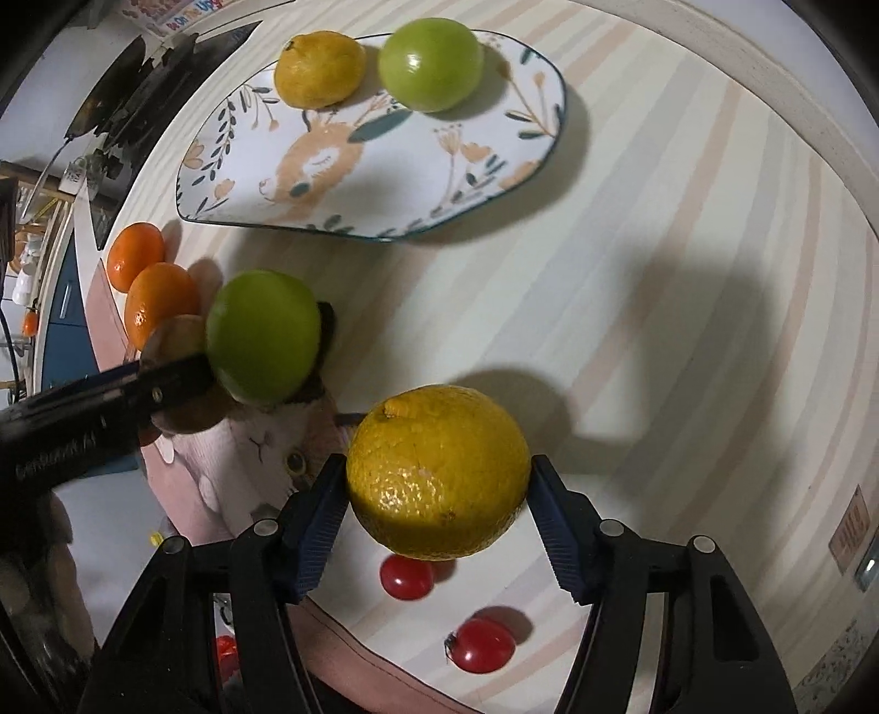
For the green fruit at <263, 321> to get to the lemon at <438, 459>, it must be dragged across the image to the right.
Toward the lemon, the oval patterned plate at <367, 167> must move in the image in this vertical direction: down.
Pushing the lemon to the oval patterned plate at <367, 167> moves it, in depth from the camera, farther
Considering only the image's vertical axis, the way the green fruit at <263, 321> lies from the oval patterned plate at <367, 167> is down.
